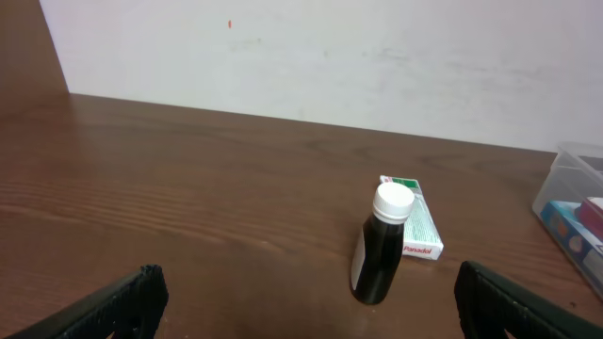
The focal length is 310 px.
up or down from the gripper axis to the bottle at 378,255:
down
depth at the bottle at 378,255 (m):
0.248
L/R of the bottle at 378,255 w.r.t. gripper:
right
